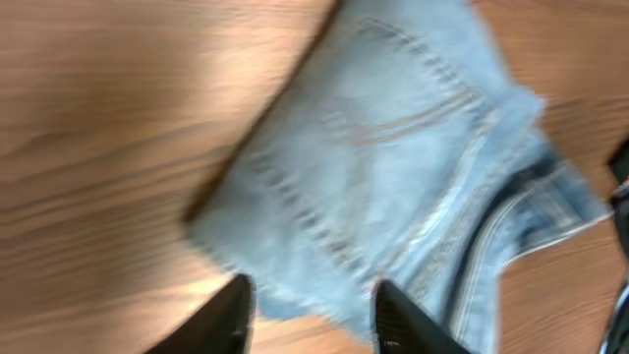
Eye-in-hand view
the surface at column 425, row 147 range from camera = 21 centimetres.
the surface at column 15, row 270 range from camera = 20 centimetres.
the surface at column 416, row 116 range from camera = 20 centimetres.
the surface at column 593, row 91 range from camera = 33 centimetres.
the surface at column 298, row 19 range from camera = 21 centimetres.
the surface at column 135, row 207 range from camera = 21 centimetres.
